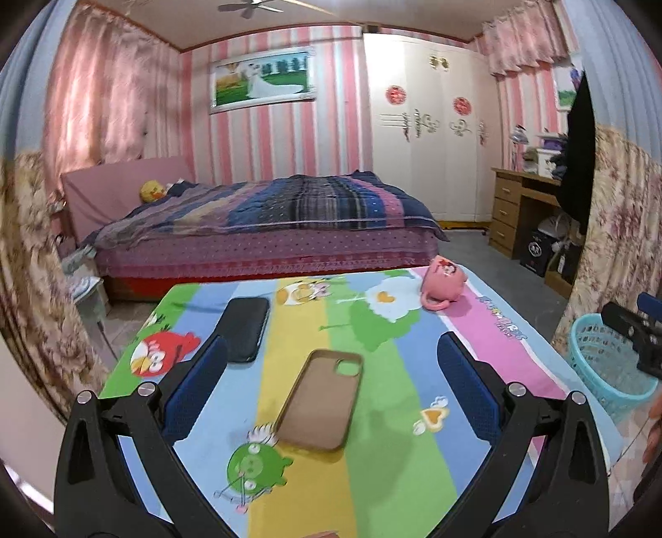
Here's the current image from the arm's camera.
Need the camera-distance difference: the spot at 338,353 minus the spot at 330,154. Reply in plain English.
Around -8.3ft, I think.
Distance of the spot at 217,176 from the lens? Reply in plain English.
Its depth is about 9.5ft.
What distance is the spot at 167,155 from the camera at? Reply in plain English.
Somewhere near 7.9ft.
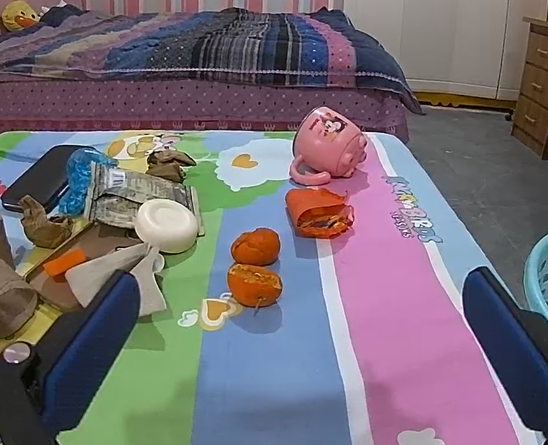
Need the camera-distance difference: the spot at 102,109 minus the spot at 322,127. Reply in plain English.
Around 2.5ft, I think.
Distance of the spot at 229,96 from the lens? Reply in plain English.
Its depth is about 3.9ft.
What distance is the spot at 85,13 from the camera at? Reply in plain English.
Somewhere near 8.5ft.
